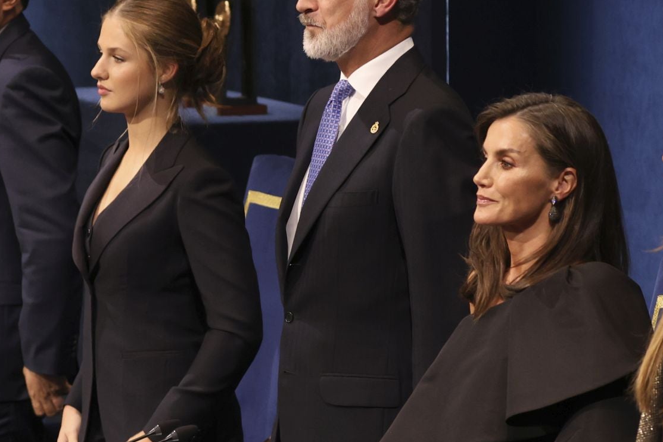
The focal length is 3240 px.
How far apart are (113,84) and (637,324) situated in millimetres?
1740

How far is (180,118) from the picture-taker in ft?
21.5

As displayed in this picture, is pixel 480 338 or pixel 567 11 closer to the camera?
pixel 480 338

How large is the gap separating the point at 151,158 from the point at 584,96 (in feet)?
13.5

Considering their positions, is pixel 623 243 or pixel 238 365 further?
pixel 238 365

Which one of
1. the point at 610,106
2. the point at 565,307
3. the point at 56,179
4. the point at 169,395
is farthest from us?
the point at 610,106

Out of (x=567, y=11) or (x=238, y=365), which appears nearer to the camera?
(x=238, y=365)

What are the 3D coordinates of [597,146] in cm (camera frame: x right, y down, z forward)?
(43, -12, 524)

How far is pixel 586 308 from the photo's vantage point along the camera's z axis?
16.2ft

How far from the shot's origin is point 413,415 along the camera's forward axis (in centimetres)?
524

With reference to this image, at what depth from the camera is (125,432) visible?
6.35 m

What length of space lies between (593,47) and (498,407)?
212 inches

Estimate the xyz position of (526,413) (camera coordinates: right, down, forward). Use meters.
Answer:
(0.30, 0.29, 4.90)

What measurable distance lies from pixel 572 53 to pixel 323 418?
4.71 m

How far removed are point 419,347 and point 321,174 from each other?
1.55ft

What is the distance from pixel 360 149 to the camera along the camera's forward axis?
5.89 meters

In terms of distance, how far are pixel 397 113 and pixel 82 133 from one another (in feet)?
17.0

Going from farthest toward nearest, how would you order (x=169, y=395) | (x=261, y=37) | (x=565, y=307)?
(x=261, y=37) → (x=169, y=395) → (x=565, y=307)

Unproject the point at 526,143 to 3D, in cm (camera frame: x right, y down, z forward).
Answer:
(31, -12, 519)

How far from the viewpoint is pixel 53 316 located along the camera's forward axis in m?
7.79

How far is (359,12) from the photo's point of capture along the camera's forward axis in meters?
5.97

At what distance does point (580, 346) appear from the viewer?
4864 millimetres

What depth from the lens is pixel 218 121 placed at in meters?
11.1
